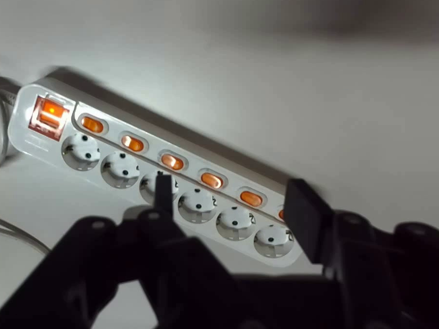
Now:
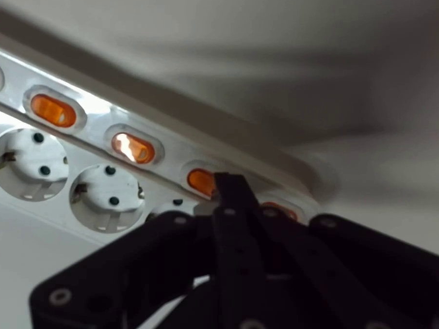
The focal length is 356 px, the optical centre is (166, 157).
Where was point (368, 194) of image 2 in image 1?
[350, 204]
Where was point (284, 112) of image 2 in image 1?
[296, 157]
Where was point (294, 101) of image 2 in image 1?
[302, 151]
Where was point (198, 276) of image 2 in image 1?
on the gripper
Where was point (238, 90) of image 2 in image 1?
[269, 146]
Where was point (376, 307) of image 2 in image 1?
on the gripper
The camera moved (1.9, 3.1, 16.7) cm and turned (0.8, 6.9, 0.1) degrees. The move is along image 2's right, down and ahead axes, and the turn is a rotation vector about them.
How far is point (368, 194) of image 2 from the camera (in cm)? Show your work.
Match in image 1: (350, 204)
Lens distortion: small
Corrected for the turn = (350, 204) rotated by (-0.8, -6.9, -0.1) degrees = (299, 206)
Disparity in x = 299 − 368 = -69 px
Pixels from centre = 299 − 166 = 133 px
Depth = (focal length × move right − pixels from centre × move ahead) ÷ disparity = (356 × 1.9 − 133 × 16.7) ÷ (-69) = (676.4 − 2221.1) ÷ (-69) = -1544.7 ÷ (-69) = 22.4 cm
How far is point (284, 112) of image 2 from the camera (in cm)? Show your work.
Match in image 1: (296, 157)
Lens distortion: small
Corrected for the turn = (296, 157) rotated by (-0.8, -6.9, -0.1) degrees = (249, 162)
Disparity in y = 162 − 112 = 50 px
Pixels from centre = 162 − 157 = 5 px
Depth = (focal length × move down − pixels from centre × move ahead) ÷ disparity = (356 × 3.1 − 5 × 16.7) ÷ 50 = (1103.6 − 83.5) ÷ 50 = 1020.1 ÷ 50 = 20.4 cm
